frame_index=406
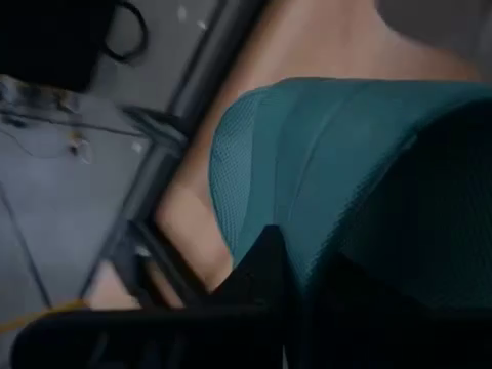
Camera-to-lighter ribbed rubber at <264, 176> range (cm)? 12.3 cm
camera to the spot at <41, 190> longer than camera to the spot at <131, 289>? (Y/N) Y
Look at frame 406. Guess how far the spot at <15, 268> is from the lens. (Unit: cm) 257.7 cm
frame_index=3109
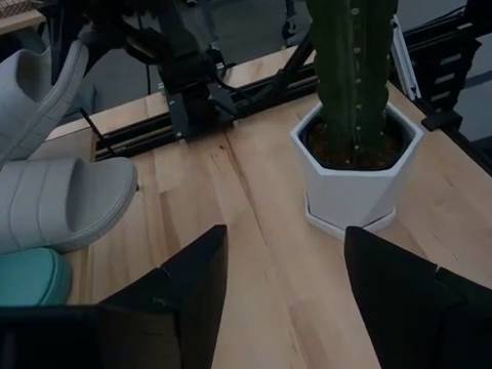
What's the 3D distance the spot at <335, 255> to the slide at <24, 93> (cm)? 39.6 cm
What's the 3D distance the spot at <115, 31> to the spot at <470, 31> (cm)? 68.5 cm
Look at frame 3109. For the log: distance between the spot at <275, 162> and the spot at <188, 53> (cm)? 23.0 cm
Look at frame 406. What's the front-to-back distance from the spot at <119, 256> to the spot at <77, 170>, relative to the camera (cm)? 171.5 cm
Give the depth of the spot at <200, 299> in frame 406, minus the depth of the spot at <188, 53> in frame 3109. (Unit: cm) -23.1 cm
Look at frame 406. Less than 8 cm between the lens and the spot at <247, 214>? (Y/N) N
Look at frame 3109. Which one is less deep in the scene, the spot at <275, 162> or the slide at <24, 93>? the slide at <24, 93>
